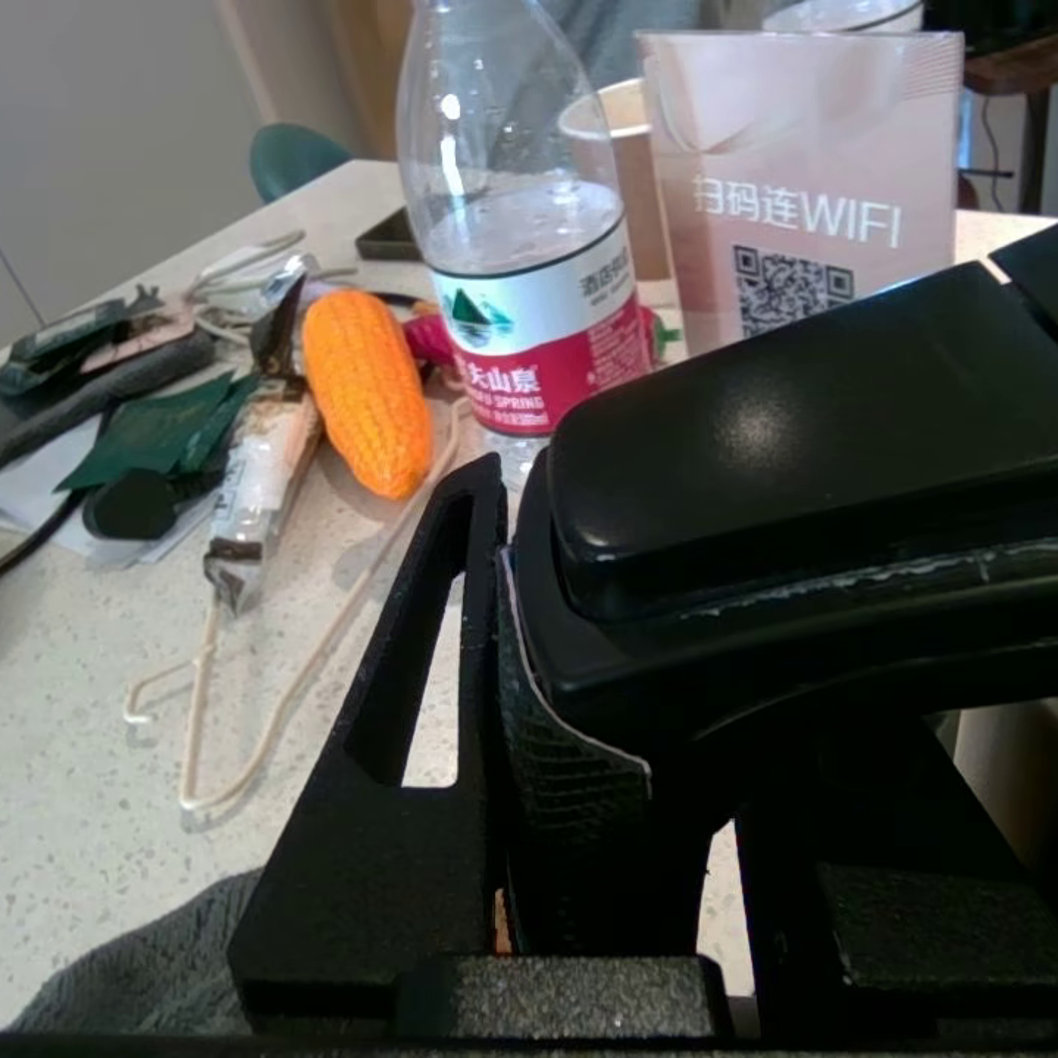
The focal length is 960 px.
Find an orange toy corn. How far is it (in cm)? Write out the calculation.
Position in the image: (359, 362)
Opposite edges: (322, 412), (417, 377)
Size in pixels = sqrt((417 - 322)^2 + (412 - 377)^2) = 101 px
Real size ≈ 4.4 cm
Depth = focal length * real size / size in pixels = 960 * 4.4 / 101 = 41.8 cm
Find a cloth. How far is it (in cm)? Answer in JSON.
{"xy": [149, 986], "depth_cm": 24.6}
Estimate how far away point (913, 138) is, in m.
0.226
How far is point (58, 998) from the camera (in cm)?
24.8
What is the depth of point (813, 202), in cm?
25.9
